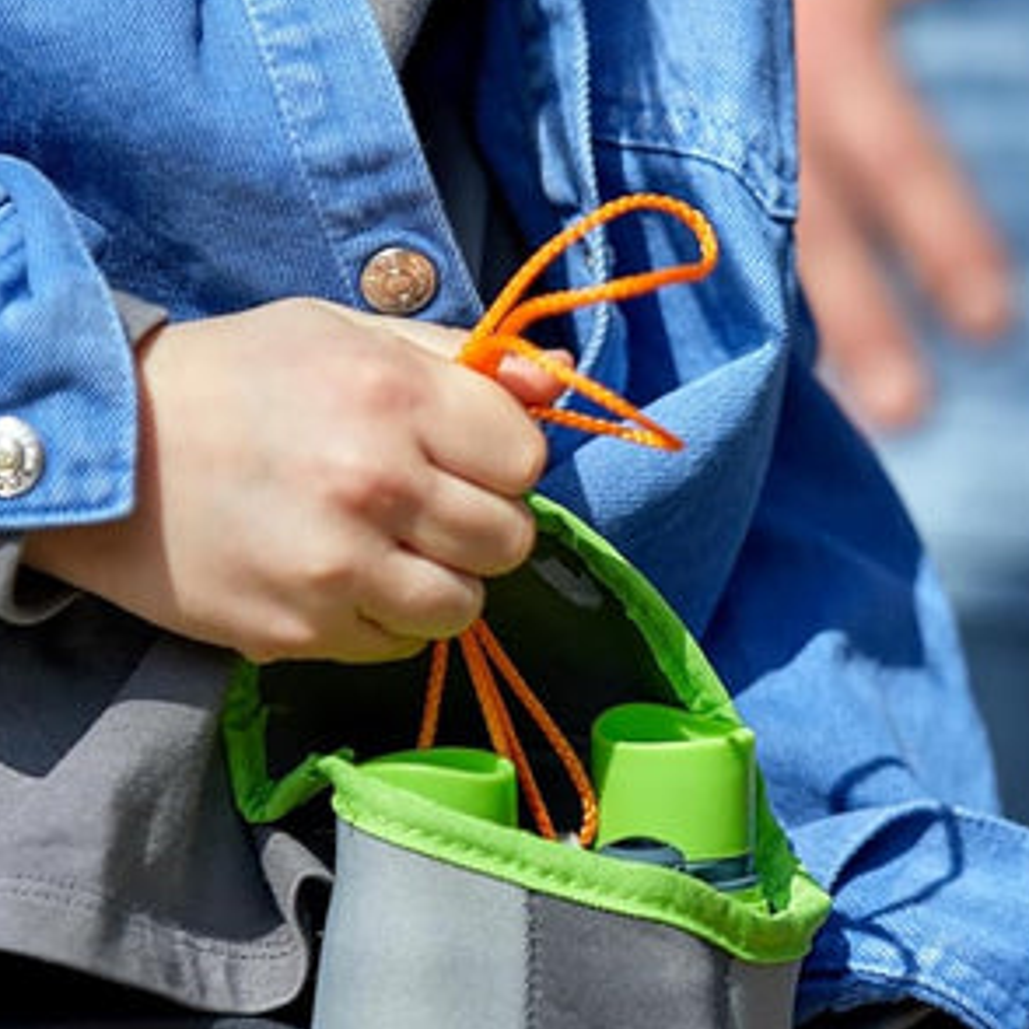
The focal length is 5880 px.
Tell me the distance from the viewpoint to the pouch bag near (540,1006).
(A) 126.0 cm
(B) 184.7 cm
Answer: (A) 126.0 cm
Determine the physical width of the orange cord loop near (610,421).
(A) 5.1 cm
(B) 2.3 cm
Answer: (A) 5.1 cm
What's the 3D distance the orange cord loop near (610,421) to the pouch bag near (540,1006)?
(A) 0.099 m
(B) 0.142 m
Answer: (B) 0.142 m
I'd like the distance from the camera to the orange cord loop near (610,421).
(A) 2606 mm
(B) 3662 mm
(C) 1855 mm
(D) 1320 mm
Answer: (D) 1320 mm
